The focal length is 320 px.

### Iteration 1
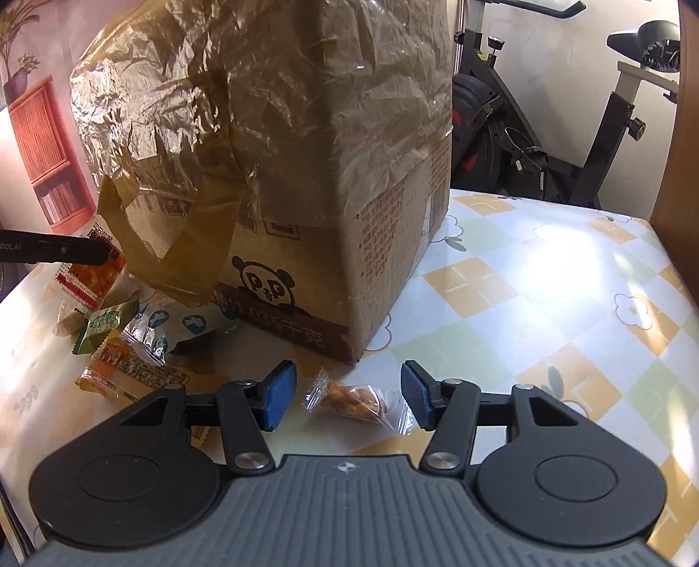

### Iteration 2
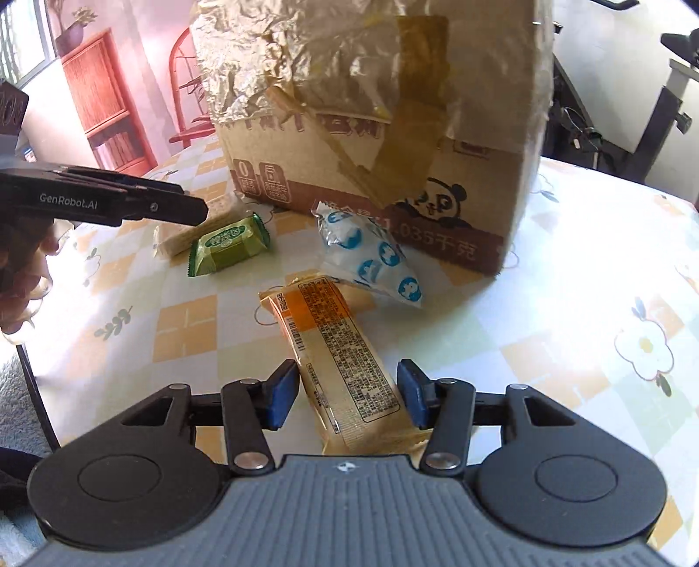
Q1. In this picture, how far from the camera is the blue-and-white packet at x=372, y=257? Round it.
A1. 16 centimetres.

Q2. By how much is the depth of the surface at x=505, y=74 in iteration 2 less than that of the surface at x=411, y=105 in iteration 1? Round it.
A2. 3 centimetres.

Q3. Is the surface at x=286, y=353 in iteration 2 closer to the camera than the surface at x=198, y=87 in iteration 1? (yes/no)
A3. No.

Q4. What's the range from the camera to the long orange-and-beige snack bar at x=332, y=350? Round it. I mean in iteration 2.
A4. 13 centimetres.

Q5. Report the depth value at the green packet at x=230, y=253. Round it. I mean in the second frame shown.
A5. 25 centimetres.

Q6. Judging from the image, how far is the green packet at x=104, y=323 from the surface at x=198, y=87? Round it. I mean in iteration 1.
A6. 21 centimetres.

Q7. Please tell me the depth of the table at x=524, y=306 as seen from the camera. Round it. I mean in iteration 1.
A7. 21 centimetres.

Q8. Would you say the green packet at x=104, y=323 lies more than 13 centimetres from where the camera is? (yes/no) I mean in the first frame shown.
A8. Yes.

